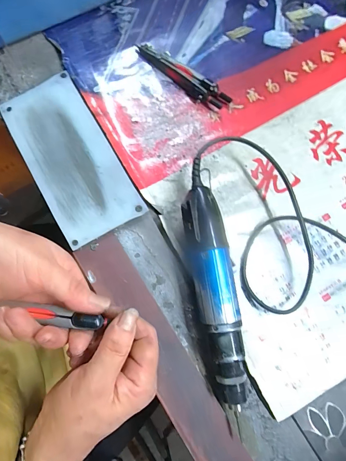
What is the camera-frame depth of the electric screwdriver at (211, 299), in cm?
29.5
